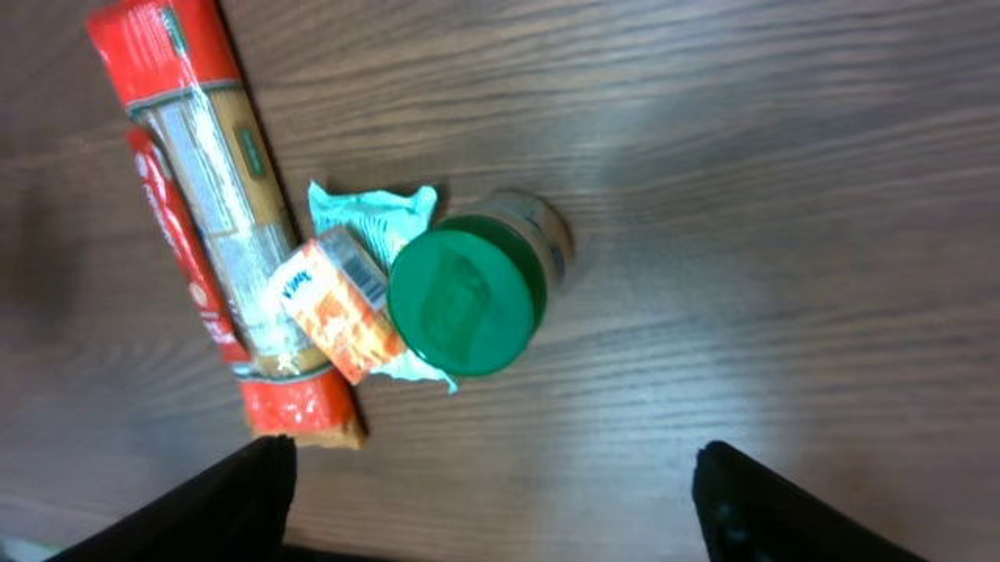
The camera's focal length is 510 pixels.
1. How much distance separates the camera from the orange-and-white packet at (328,288)?
(A) 152 millimeters
(B) 254 millimeters
B
2. Is the orange-and-white packet at (328,288)'s width bigger than 30 millimeters?
(A) No
(B) Yes
B
